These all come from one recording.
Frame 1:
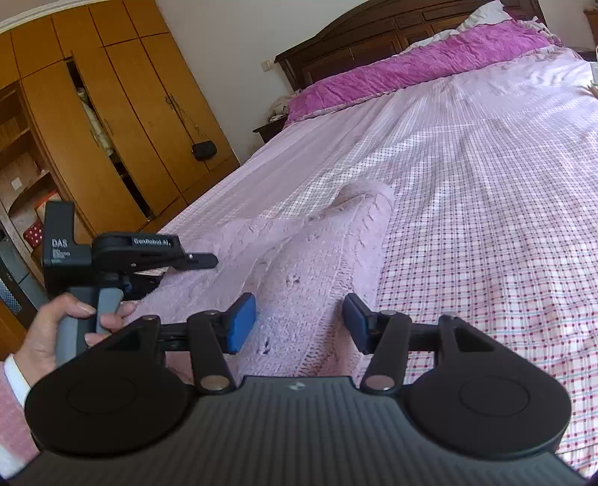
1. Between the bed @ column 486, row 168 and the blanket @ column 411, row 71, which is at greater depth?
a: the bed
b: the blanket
b: the blanket
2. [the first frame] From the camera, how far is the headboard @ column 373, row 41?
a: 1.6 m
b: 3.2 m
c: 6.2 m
a: 1.6 m
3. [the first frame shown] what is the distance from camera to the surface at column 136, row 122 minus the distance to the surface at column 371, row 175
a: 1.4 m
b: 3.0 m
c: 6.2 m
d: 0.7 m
a: 1.4 m
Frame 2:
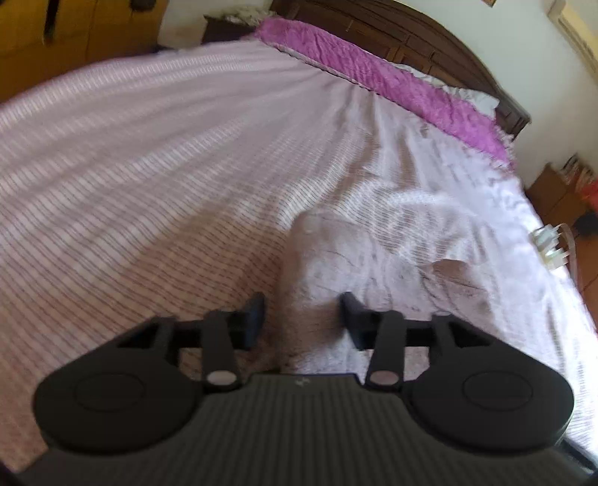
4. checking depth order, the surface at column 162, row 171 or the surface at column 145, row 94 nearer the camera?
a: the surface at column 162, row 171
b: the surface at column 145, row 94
a: the surface at column 162, row 171
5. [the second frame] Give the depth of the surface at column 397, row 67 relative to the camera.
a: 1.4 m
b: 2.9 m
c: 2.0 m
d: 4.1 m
a: 1.4 m
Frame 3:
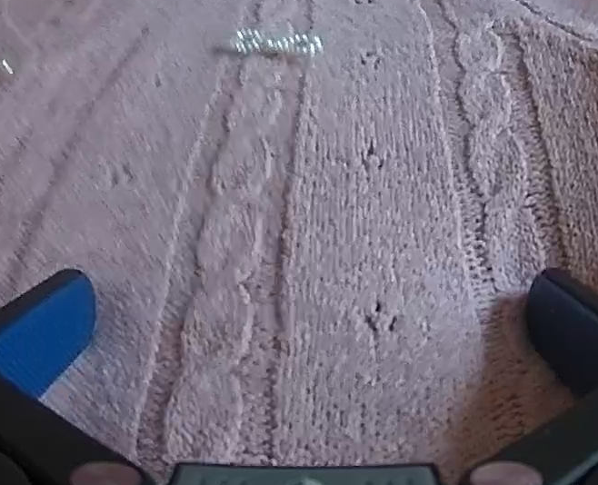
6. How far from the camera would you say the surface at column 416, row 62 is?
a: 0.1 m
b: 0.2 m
b: 0.2 m
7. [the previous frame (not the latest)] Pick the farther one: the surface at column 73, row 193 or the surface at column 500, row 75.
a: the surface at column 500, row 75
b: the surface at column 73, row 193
a: the surface at column 500, row 75
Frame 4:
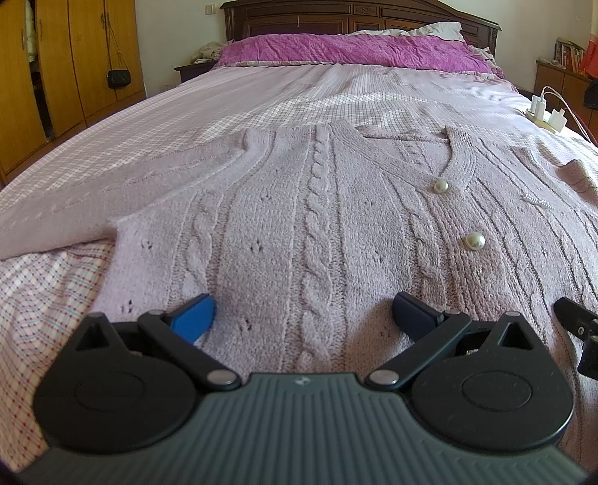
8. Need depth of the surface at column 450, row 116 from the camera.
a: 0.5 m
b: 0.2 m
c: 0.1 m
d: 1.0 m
a: 0.5 m
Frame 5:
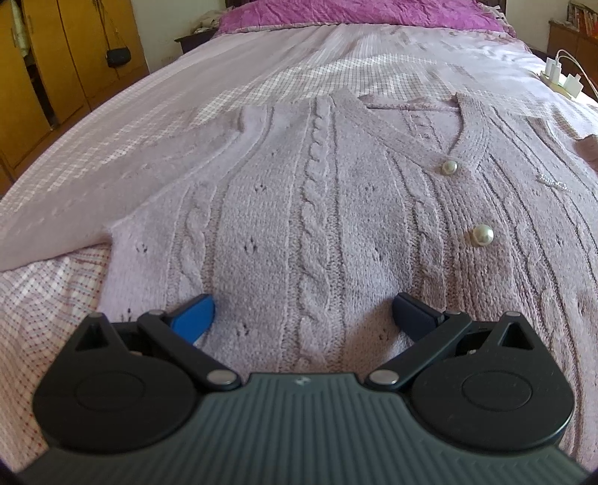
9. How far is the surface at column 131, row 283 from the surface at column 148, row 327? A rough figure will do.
0.1 m
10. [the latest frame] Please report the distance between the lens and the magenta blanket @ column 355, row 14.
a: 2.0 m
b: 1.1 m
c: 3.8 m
b: 1.1 m
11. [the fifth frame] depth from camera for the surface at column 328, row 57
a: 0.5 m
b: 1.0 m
a: 0.5 m
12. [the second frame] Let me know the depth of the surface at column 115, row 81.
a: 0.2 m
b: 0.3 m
b: 0.3 m
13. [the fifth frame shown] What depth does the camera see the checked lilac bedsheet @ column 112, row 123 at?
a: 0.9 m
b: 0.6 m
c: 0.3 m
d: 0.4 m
d: 0.4 m
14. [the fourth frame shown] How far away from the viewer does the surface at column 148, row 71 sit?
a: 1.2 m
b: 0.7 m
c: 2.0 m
c: 2.0 m
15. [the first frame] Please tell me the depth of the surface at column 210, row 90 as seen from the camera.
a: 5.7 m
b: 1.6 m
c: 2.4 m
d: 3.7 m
c: 2.4 m
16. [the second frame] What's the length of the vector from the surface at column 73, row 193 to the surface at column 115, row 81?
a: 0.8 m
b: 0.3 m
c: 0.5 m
b: 0.3 m
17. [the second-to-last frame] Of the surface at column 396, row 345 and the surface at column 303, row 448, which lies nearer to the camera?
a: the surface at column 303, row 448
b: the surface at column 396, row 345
a: the surface at column 303, row 448
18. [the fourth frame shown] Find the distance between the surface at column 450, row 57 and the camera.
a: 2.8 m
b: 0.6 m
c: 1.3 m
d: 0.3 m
c: 1.3 m
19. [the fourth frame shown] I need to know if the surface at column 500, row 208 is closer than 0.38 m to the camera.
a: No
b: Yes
b: Yes
